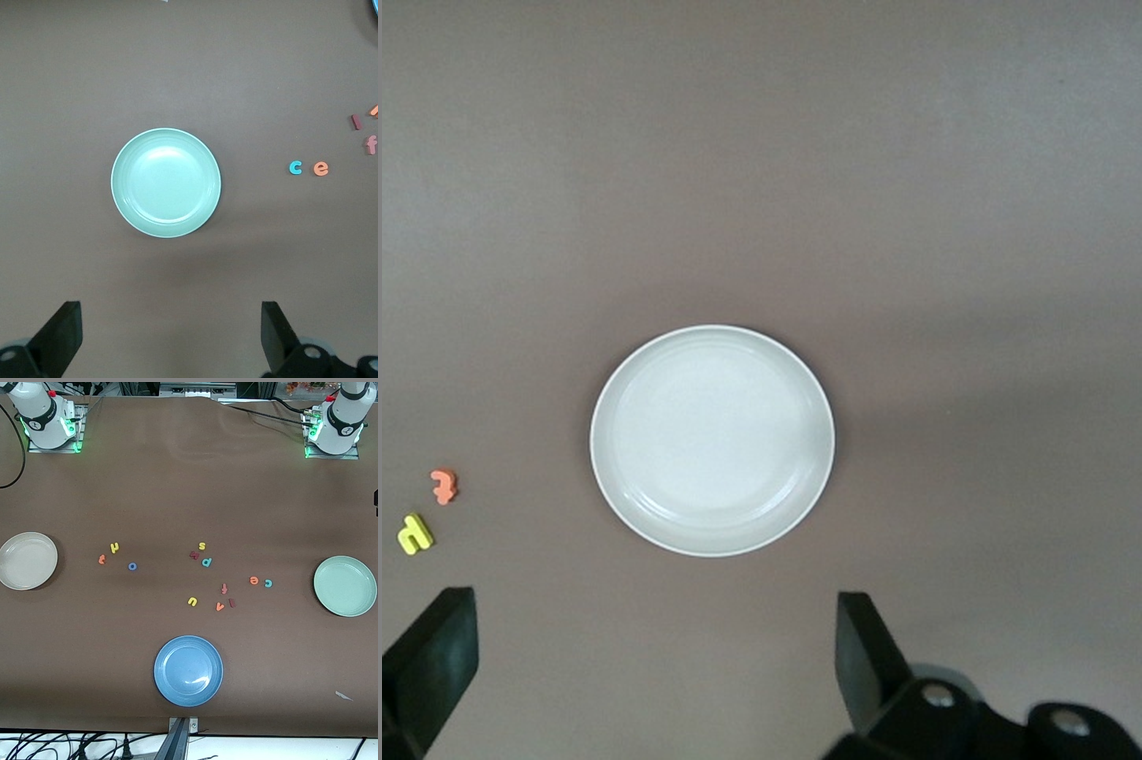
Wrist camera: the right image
TCP lateral offset to the beige plate near (711,440) ... right by 22 millimetres
fingertips to the beige plate near (711,440) along approach axis ... 353 millimetres
